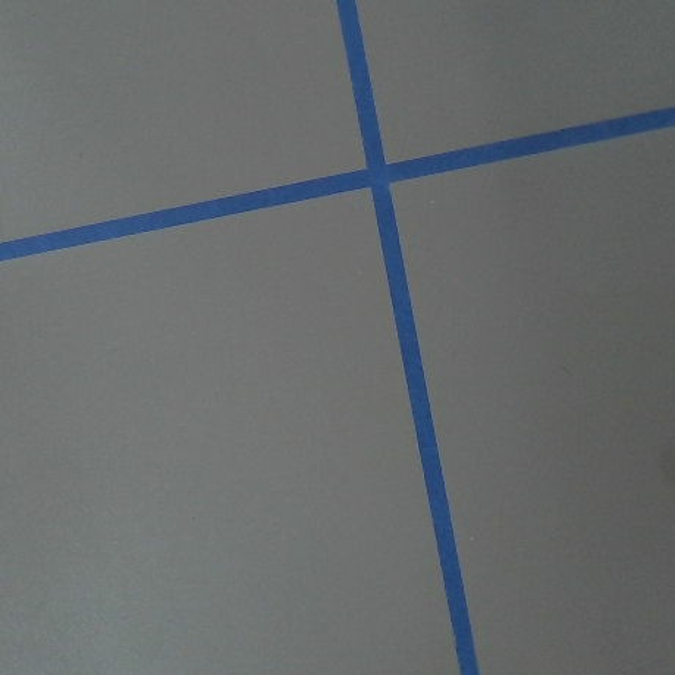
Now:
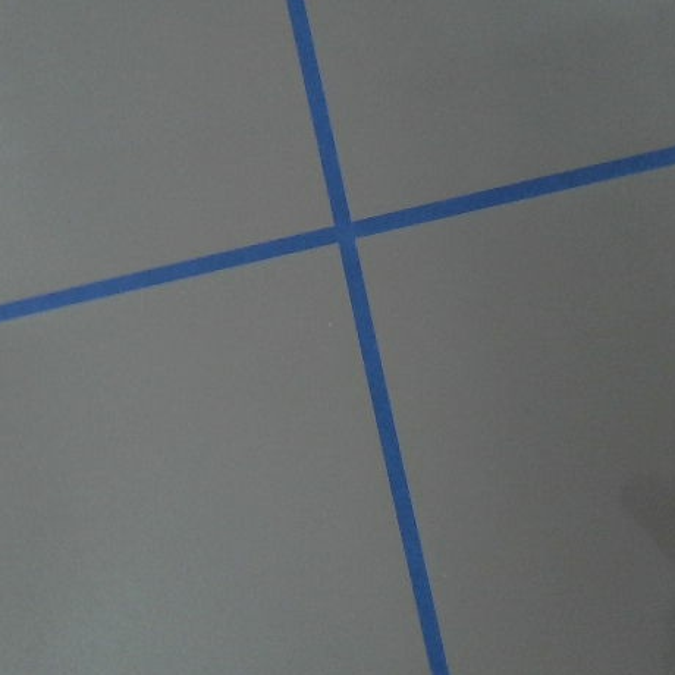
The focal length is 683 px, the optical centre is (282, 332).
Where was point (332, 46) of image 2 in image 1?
out of view
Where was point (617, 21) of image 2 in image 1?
out of view
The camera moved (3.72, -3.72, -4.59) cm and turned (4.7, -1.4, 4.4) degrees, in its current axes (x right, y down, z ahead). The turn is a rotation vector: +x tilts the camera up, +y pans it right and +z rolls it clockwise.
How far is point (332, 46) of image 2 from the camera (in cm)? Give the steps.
Same point in image 1: out of view, so can't triangulate
Depth: about 41.8 cm
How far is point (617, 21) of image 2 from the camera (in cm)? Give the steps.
Same point in image 1: out of view, so can't triangulate
Depth: about 40.2 cm
